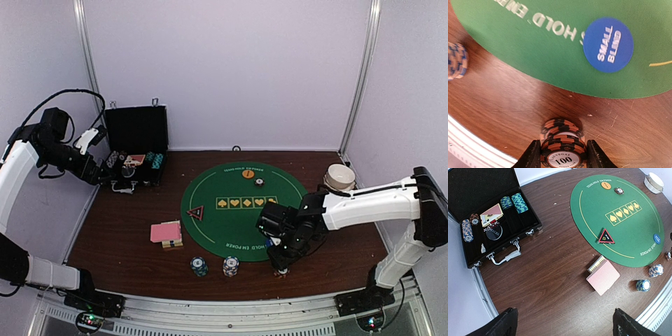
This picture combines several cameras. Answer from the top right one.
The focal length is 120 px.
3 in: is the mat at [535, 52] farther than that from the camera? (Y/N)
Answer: Y.
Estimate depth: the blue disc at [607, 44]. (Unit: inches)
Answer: Around 3.7 in.
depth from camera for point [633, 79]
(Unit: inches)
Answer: Around 4.1 in.
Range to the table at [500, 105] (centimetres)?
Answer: Around 11.6 cm.
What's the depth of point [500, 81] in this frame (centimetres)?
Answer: Around 10.8 cm.
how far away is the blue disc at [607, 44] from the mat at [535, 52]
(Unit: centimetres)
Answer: Around 6.3 cm.
